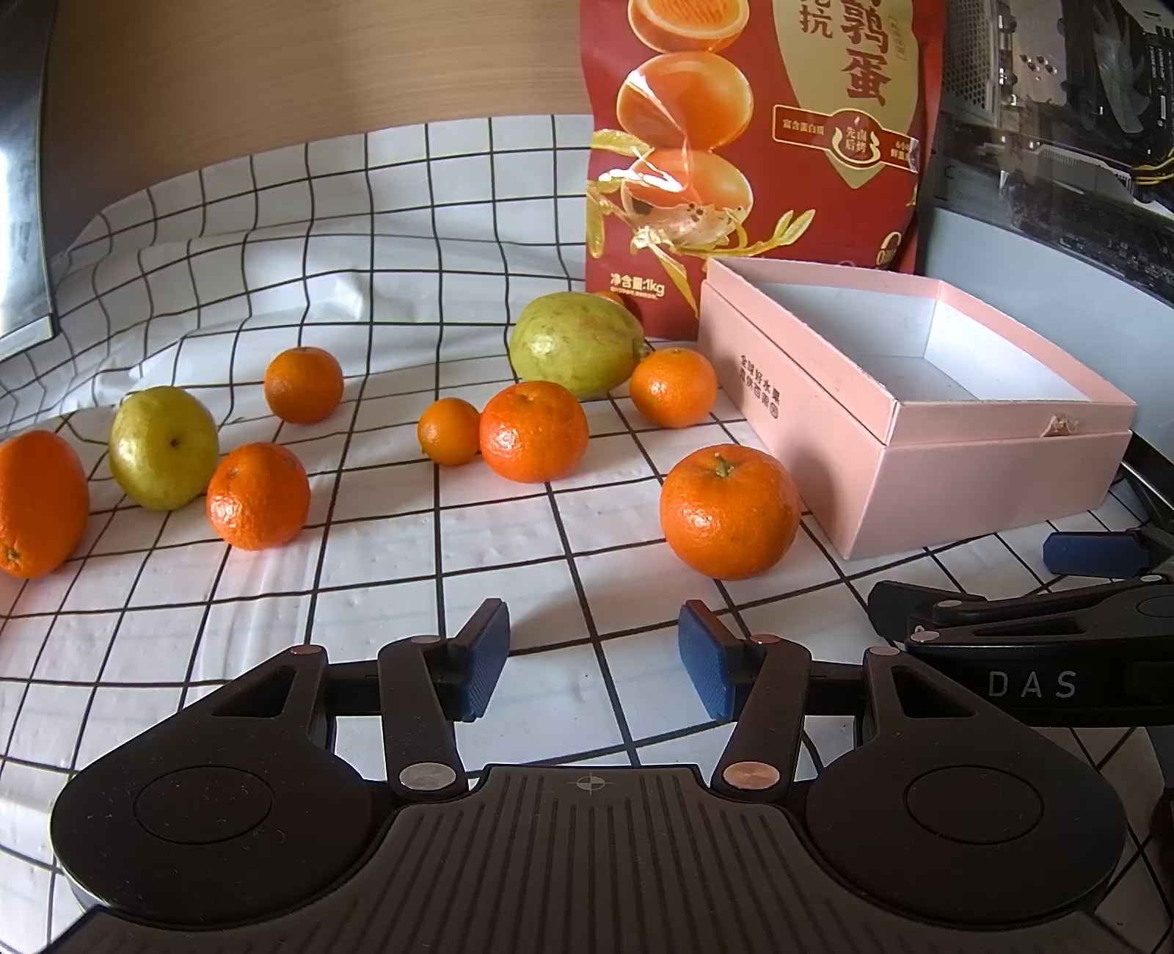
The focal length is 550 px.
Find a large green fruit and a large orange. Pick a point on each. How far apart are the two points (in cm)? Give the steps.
Large green fruit: at (580, 343), depth ≈ 26.0 cm
Large orange: at (727, 501), depth ≈ 16.7 cm
Difference in the image plane ≈ 8.7 cm
Depth difference = 26.0 - 16.7 = 9.3 cm
Distance = sqrt(difference in the image plane^2 + depth difference^2) = sqrt(8.7^2 + 9.3^2) = 12.7 cm
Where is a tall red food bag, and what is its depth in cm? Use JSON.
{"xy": [756, 127], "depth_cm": 27.9}
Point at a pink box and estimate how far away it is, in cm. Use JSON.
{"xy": [923, 419], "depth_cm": 15.8}
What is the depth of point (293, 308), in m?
0.316
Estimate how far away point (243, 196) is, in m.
0.320
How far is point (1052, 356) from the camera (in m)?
0.236
